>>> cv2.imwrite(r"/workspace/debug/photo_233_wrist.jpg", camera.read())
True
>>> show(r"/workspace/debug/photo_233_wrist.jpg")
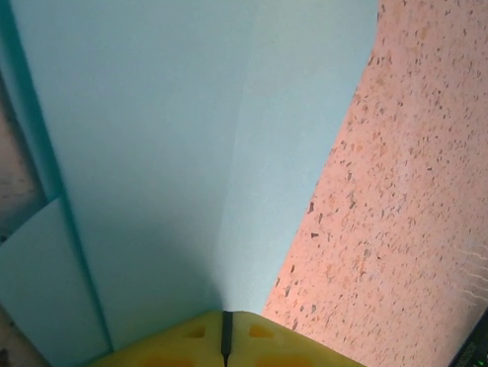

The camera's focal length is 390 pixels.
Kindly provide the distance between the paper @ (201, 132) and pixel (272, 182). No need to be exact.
~3 cm.

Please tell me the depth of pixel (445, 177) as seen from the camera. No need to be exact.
~19 cm.

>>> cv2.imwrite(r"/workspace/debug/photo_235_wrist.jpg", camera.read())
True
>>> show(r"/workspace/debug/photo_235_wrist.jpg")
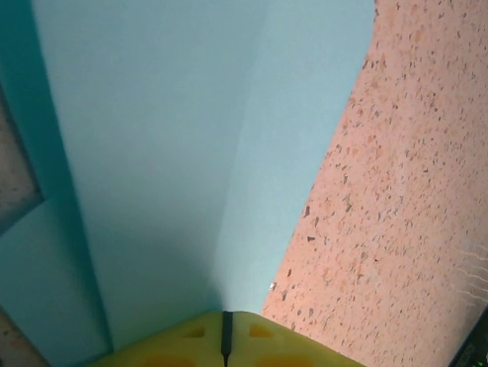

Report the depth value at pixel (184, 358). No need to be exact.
~7 cm.

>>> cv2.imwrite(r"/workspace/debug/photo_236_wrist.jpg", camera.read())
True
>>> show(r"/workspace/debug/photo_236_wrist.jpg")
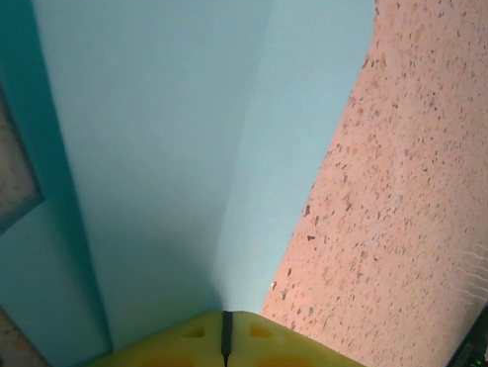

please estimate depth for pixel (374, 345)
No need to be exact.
~18 cm.

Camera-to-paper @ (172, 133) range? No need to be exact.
~7 cm.

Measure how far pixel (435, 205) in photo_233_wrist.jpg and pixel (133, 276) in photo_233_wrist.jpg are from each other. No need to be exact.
~17 cm.

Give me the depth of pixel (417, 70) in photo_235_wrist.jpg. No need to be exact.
~14 cm.

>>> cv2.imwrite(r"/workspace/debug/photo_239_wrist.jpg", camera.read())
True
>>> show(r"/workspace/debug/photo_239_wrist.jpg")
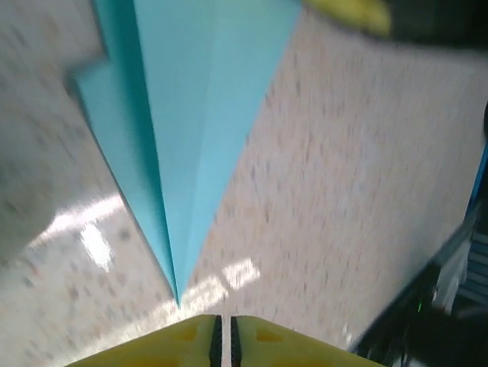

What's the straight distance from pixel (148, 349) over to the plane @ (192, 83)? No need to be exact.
~8 cm.

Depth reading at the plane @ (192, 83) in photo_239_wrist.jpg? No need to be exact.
~13 cm.

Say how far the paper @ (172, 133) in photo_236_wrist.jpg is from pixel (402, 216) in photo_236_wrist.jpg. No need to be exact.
~13 cm.

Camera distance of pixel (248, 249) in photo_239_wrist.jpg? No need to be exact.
~18 cm.

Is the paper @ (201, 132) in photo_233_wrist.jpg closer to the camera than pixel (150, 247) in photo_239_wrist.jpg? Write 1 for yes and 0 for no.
1

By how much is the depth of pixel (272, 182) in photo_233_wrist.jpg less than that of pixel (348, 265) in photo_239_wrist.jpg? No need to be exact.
18 cm.

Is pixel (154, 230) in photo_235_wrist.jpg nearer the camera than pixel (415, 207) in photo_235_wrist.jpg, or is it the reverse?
Pixel (154, 230) in photo_235_wrist.jpg.

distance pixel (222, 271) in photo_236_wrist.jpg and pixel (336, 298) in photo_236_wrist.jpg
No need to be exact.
~7 cm.

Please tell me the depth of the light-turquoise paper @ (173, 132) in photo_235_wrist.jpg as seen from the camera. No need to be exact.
~7 cm.

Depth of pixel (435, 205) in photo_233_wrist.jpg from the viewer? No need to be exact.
~19 cm.

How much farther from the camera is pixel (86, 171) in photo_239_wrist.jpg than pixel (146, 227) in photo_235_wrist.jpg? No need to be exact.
4 cm.

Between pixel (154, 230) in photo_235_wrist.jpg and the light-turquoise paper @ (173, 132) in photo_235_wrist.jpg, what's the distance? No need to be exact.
~2 cm.

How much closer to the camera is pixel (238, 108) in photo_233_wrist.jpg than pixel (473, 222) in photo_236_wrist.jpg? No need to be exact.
19 cm.

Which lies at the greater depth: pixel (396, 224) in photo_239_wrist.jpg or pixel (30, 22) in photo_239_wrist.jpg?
Pixel (396, 224) in photo_239_wrist.jpg.

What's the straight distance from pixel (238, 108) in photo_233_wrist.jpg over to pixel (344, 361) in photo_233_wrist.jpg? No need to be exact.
~5 cm.

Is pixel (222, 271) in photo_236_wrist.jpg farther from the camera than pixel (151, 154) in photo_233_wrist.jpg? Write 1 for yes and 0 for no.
1

